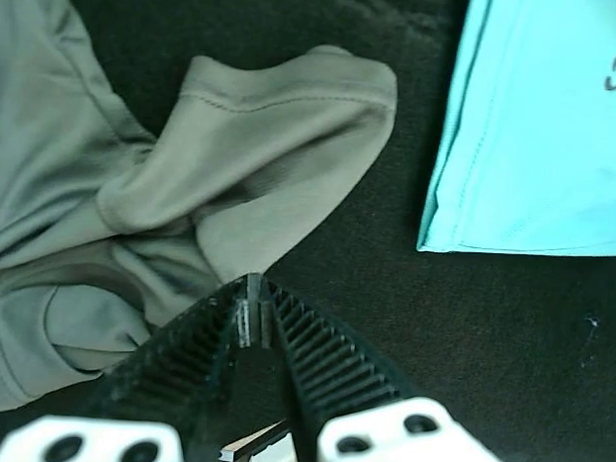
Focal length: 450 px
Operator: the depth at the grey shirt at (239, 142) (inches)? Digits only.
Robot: 6.2
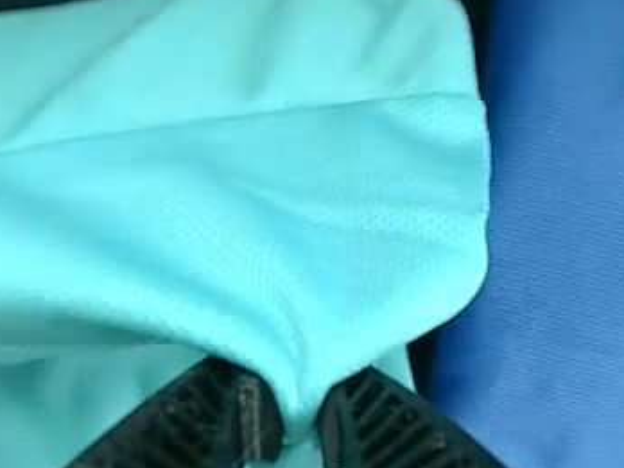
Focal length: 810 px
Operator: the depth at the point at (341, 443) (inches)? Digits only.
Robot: 4.4
